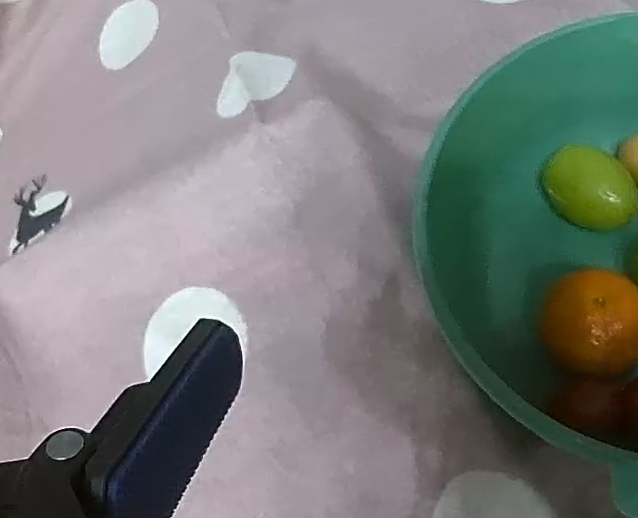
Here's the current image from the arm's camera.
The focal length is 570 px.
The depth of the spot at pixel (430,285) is 19 centimeters.
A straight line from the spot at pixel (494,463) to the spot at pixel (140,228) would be 24 centimeters long.
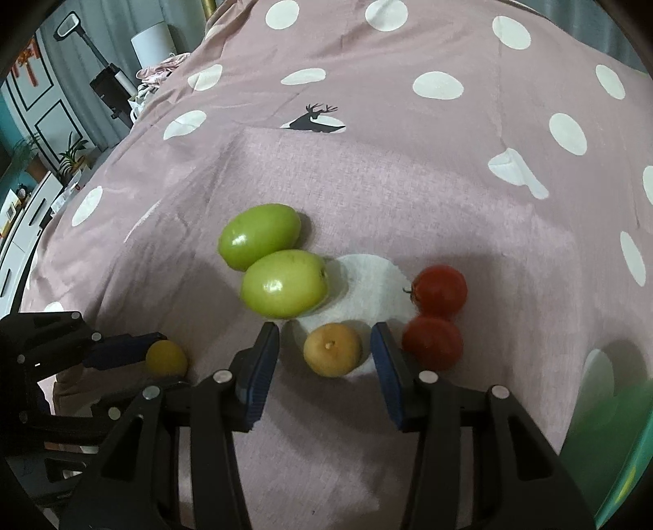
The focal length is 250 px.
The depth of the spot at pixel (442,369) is 10 centimeters.
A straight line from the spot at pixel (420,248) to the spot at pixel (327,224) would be 6 centimeters long.
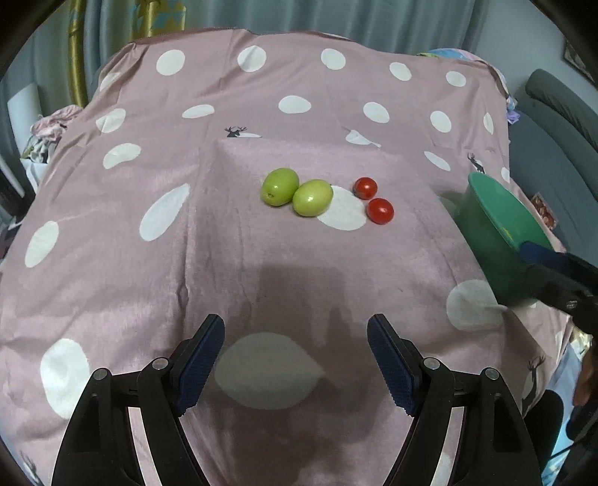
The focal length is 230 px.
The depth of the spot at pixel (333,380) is 13 centimeters.
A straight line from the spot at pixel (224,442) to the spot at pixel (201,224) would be 16 centimeters long.
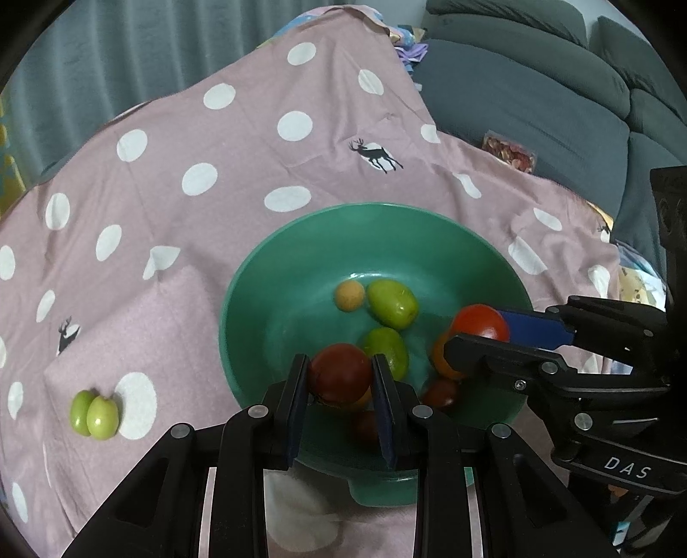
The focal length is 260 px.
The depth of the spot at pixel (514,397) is 12 centimeters.
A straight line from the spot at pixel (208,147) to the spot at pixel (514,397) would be 55 centimeters long.
